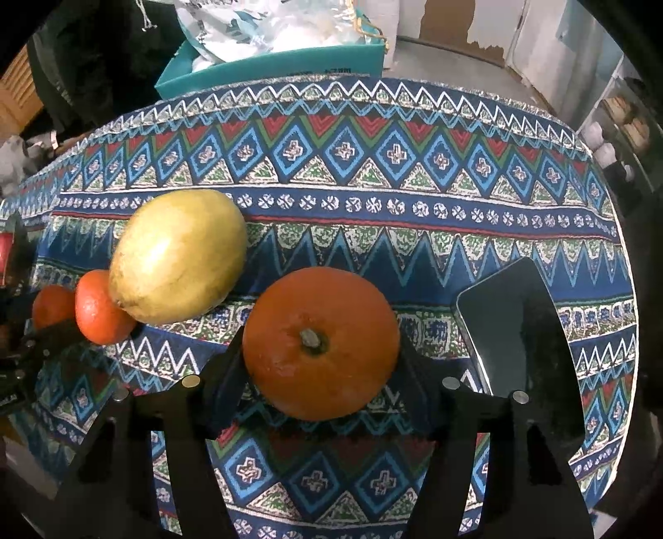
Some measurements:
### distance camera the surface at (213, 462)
around 10.5 centimeters

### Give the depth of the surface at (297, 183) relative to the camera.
around 16.3 centimeters

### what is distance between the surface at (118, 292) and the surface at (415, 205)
around 17.4 centimeters

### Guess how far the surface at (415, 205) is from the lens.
around 15.4 centimeters

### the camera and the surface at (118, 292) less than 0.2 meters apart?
yep

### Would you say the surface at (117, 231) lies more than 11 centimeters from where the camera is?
yep

